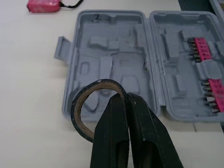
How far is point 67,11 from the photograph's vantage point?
28.0 centimetres

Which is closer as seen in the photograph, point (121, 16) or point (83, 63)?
point (83, 63)

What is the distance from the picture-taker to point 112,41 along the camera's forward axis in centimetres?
23.5

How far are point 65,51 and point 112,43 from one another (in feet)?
0.243

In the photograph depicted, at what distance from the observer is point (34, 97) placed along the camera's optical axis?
19.4 cm

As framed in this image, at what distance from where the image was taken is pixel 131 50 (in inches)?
8.78

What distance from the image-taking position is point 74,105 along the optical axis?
0.272 feet

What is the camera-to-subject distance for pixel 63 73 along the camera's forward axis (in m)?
0.213

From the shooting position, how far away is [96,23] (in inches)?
10.10

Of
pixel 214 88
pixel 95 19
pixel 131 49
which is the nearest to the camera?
pixel 214 88

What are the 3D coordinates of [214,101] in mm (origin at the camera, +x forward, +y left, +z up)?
(179, -132, -21)

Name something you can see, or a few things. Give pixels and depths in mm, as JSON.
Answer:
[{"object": "black tape roll", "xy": [76, 110], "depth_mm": 82}]

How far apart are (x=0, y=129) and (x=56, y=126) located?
0.072 m

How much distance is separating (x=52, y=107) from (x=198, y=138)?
0.637ft

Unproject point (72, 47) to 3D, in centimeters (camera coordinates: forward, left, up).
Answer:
(20.5, 6.0, 5.5)

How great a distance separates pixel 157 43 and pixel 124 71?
67mm

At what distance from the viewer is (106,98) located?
18.6cm

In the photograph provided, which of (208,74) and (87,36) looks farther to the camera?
(87,36)
